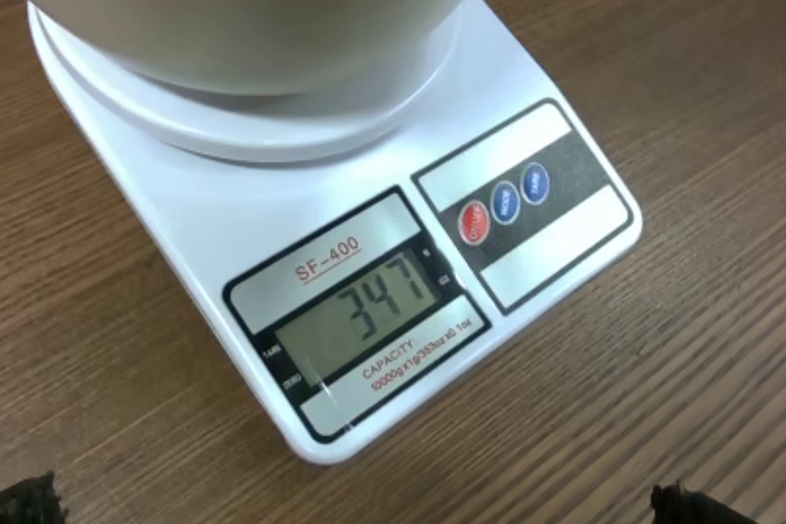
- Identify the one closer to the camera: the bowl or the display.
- Should be the bowl.
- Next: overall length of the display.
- Somewhere around 4.9 centimetres.
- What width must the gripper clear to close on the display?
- roughly 2.0 centimetres
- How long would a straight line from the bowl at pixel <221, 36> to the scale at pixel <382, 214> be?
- Roughly 8.3 centimetres.
